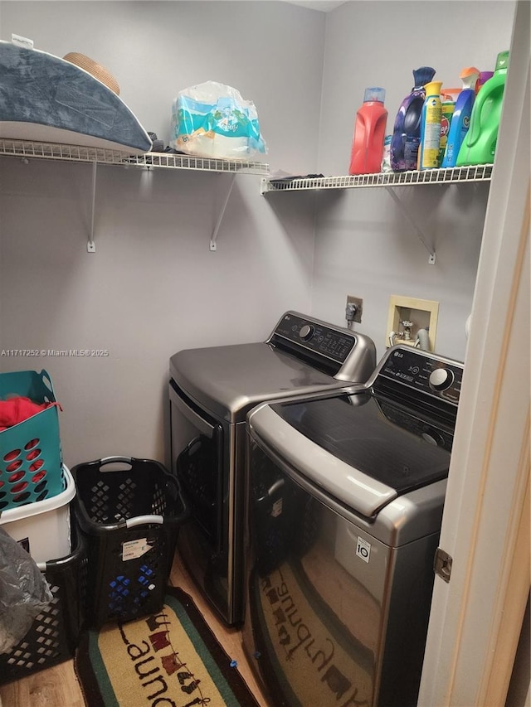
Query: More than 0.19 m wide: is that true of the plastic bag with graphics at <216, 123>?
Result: Yes.
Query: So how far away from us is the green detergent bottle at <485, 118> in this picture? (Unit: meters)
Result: Around 1.73 m.
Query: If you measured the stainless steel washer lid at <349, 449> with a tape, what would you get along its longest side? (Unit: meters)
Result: Around 0.56 m.
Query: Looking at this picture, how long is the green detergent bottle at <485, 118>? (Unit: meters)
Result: Around 0.32 m.
